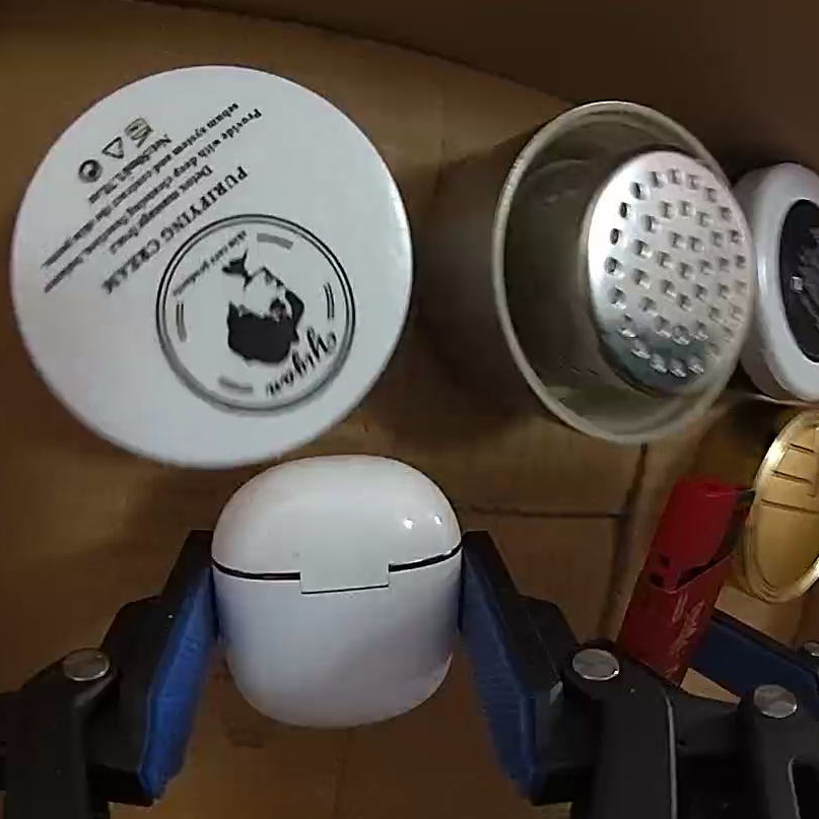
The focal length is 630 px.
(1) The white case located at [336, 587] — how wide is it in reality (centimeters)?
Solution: It's about 4.0 centimeters across.
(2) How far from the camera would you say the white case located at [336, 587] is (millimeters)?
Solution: Maybe 93 millimeters.
